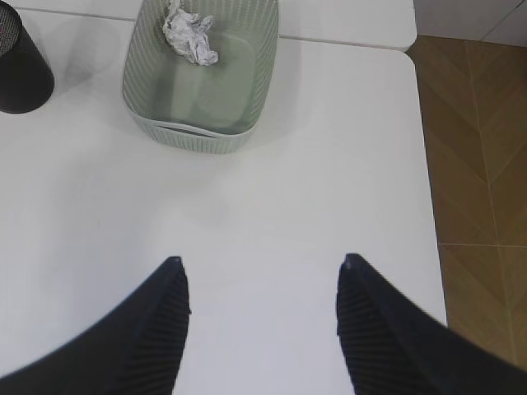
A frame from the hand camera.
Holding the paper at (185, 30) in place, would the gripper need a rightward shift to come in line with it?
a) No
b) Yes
a
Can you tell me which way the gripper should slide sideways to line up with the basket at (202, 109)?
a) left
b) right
a
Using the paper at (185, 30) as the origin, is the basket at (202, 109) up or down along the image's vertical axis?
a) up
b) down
b
